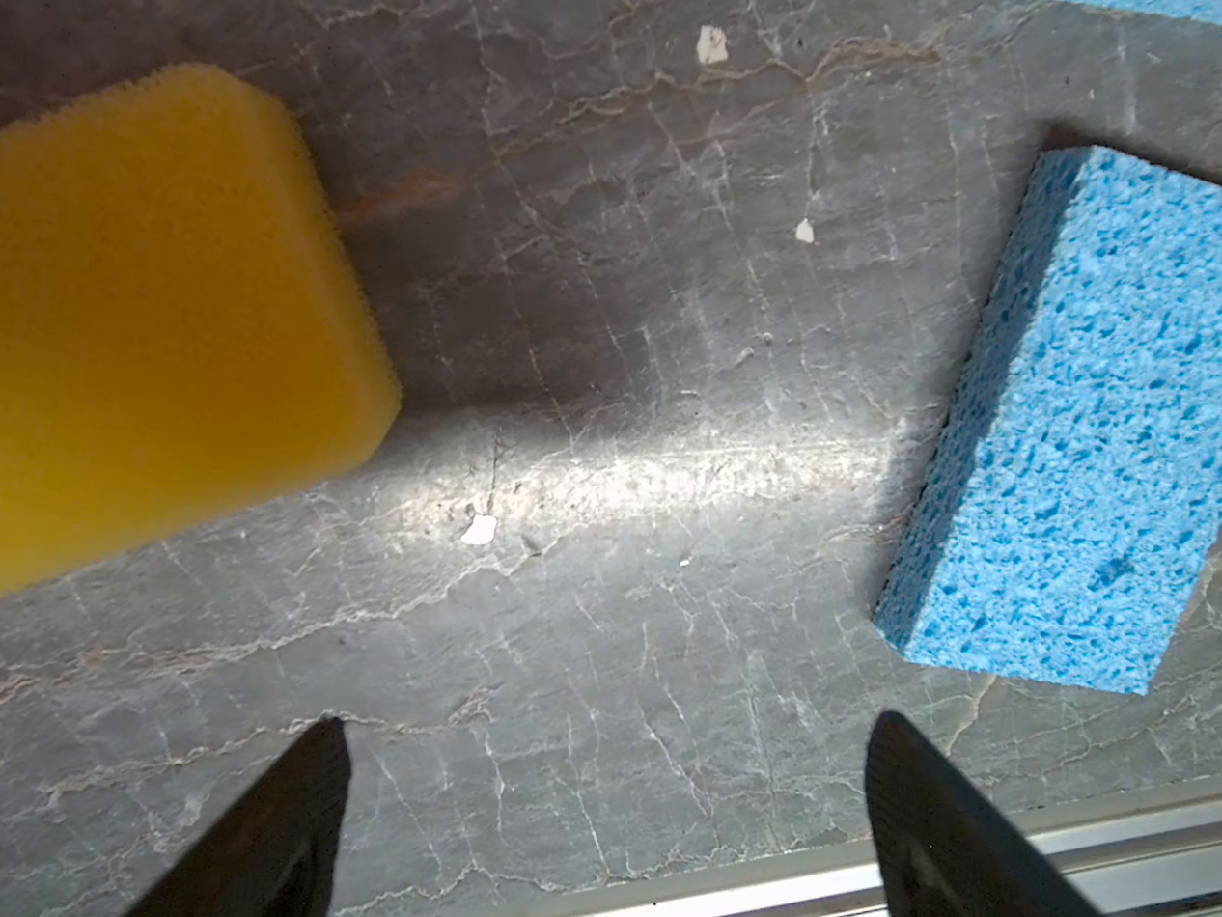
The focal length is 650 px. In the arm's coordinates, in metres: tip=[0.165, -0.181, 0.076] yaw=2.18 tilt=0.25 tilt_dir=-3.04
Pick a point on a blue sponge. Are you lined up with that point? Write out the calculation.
Blue sponge: pixel (1164, 283)
Where the gripper would land: (564, 527)
Error right in the picture ≈ 0.136 m
Error up in the picture ≈ 0.057 m
Picture right, in the arm's axes = (cos(yaw), sin(yaw)) = (cos(2.18), sin(2.18)) = (-0.572, 0.820)
Picture up, in the arm's axes = (-sin(yaw), cos(yaw)) = (-0.820, -0.572)
Move = error right × picture right + error up × picture up = 0.136 × (-0.572, 0.820) + 0.057 × (-0.820, -0.572) = (-0.125, 0.079) m
New position = tip + move = (0.165, -0.181) + (-0.125, 0.079) = (0.040, -0.102) m
Length of the move = √((-0.125)² + 0.079²) = 0.148 m
Lined up (within 0.02 m)? 0.148 ≥ 0.02, so no
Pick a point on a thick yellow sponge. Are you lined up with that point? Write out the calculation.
Thick yellow sponge: pixel (38, 347)
Where the gripper would land: (564, 527)
Error right in the picture ≈ -0.092 m
Error up in the picture ≈ 0.050 m
Picture right, in the arm's axes = (cos(yaw), sin(yaw)) = (cos(2.18), sin(2.18)) = (-0.572, 0.820)
Picture up, in the arm's axes = (-sin(yaw), cos(yaw)) = (-0.820, -0.572)
Move = error right × picture right + error up × picture up = -0.092 × (-0.572, 0.820) + 0.050 × (-0.820, -0.572) = (0.012, -0.104) m
New position = tip + move = (0.165, -0.181) + (0.012, -0.104) = (0.177, -0.285) m
Length of the move = √(0.012² + (-0.104)²) = 0.105 m
Lined up (within 0.02 m)? 0.105 ≥ 0.02, so no
